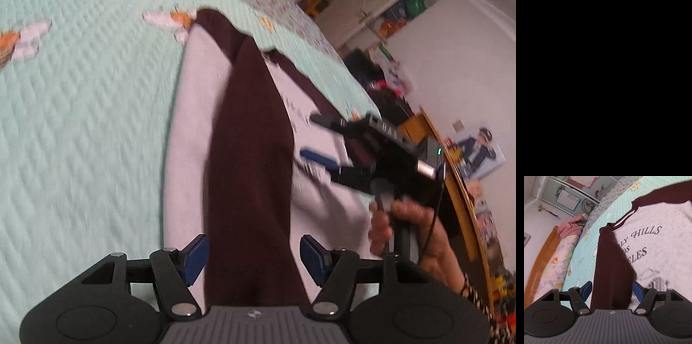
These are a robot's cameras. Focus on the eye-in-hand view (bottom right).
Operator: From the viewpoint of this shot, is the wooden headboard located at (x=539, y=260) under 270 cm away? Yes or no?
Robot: Yes.
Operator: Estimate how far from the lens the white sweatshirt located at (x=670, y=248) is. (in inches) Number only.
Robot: 5.5
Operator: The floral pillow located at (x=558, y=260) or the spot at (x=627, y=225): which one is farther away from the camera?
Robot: floral pillow located at (x=558, y=260)
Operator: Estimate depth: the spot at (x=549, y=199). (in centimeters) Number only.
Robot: 185.6
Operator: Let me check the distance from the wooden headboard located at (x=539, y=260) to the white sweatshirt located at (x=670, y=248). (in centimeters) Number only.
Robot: 171.0
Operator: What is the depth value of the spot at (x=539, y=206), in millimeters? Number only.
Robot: 1687
